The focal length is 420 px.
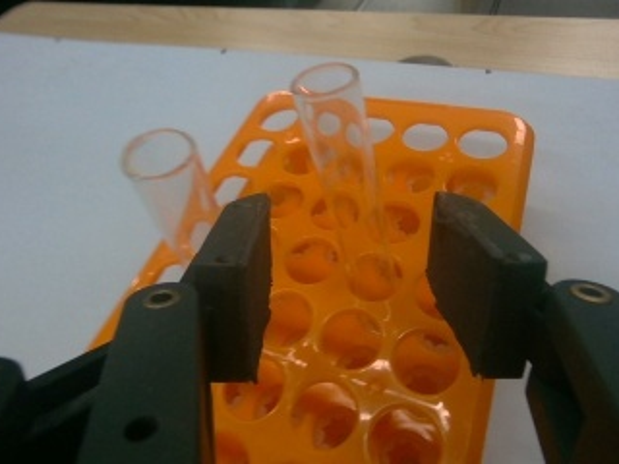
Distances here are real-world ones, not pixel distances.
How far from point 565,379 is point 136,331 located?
2.67 inches

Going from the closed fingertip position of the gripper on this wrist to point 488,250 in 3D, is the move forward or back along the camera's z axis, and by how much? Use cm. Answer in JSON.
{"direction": "back", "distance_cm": 3.8}

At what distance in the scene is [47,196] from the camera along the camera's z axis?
0.274m

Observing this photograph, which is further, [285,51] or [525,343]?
[285,51]

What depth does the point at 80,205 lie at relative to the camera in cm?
26.2

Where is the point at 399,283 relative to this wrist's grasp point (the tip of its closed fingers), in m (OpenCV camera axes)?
(0.017, 0.010, 0.022)

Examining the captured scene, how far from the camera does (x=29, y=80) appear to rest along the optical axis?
375 mm

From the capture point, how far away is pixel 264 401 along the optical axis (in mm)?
122

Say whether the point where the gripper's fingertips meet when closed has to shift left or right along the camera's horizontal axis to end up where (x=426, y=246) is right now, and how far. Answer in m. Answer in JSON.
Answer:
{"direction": "right", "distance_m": 0.027}

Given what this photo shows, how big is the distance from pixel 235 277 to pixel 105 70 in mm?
358

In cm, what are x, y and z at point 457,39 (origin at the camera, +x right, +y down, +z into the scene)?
(11.5, -14.9, 32.1)

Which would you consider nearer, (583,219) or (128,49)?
(583,219)

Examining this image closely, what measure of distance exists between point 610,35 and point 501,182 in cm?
23.4

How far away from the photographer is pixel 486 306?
7.4cm

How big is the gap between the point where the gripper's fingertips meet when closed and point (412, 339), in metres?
0.033

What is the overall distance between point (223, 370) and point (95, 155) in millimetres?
259

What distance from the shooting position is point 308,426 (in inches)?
4.53

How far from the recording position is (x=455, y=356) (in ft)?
0.382

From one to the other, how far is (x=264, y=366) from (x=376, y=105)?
0.123 metres

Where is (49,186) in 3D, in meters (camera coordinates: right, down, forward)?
(-0.171, -0.030, 0.279)

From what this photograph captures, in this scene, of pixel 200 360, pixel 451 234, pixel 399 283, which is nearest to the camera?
pixel 200 360

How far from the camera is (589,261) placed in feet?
0.574

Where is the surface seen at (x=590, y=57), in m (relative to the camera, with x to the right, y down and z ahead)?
(0.191, -0.119, 0.278)

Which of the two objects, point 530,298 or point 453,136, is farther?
point 453,136

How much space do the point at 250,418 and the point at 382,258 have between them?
0.207 feet

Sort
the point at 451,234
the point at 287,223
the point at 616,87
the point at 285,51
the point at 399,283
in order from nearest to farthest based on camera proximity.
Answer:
the point at 451,234, the point at 399,283, the point at 287,223, the point at 616,87, the point at 285,51

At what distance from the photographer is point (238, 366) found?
79 mm
